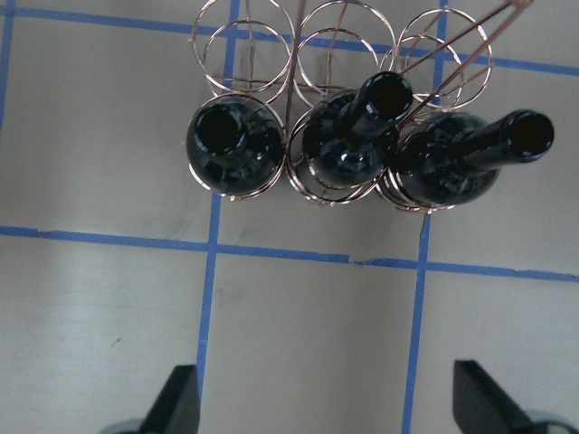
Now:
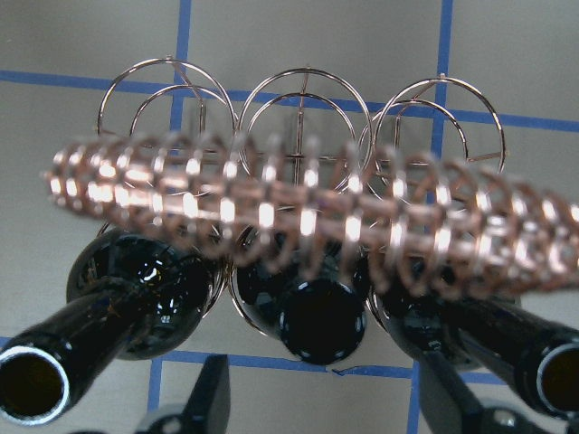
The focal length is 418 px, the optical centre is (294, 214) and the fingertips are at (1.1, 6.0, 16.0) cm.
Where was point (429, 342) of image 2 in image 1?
[440, 180]
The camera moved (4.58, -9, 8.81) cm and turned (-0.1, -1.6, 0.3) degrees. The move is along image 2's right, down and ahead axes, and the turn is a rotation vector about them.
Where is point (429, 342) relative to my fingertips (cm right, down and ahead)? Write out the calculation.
Match in image 1: (440, 180)
Lens distortion: small
Corrected for the turn = (440, 180) rotated by (0.1, 1.6, -0.3) degrees = (453, 178)
Disparity in y = 178 - 342 = -164 px
Pixels from centre = 178 - 214 = -36 px
Depth = (focal length * move down - pixels from centre * move ahead) / disparity = (418 * (-9) - (-36) * 8.81) / (-164) = (-3762 - (-317.16)) / (-164) = -3444.84 / (-164) = 21.0 cm
Right of the camera = (x - centre x) * depth / focal length = (429 - 294) * 21.0 / 418 = 6.8 cm
Down from the camera = (y - centre y) * depth / focal length = (342 - 214) * 21.0 / 418 = 6.4 cm
Offset = (right, down, depth) - fingertips = (6.8, 6.4, 21.0) - (1.1, 6.0, 16.0) = (5.7, 0.4, 5.0) cm
Between the fingers? no
